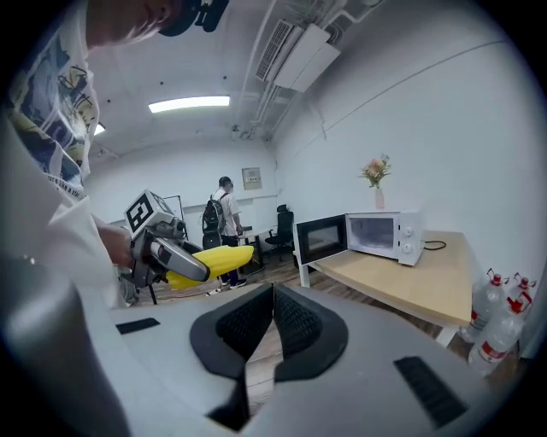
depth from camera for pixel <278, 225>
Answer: 3.00 metres
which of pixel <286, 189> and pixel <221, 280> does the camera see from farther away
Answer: pixel <286, 189>
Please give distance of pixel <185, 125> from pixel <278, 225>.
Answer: 3.00 metres
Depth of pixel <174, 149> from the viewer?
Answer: 2.27 metres
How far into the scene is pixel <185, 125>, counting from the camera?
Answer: 2.00 metres
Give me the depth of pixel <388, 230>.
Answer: 0.53 metres
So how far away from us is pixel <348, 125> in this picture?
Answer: 1.26 metres
